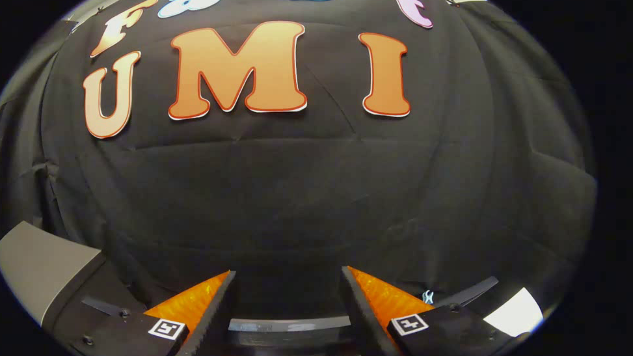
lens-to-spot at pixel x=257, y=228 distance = 22.3 inches
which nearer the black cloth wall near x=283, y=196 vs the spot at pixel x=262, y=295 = the black cloth wall near x=283, y=196
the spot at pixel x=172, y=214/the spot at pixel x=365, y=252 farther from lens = the spot at pixel x=365, y=252
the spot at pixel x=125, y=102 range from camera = 15.1 inches
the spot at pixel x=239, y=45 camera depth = 16.3 inches
